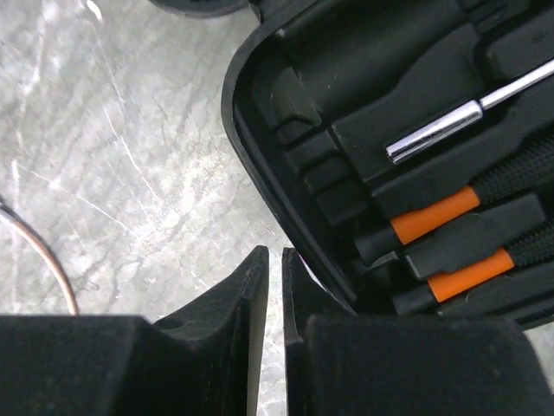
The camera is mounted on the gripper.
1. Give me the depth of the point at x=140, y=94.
That's 6.5 in.
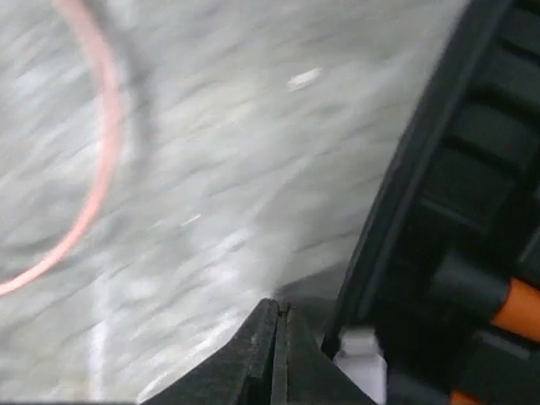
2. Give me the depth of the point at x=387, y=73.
That's 5.3 in.
